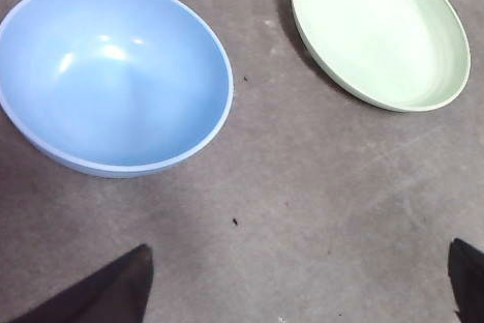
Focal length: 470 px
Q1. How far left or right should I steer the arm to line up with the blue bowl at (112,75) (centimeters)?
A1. left: 13.3cm

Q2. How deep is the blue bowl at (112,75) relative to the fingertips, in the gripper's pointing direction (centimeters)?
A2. 21.8cm

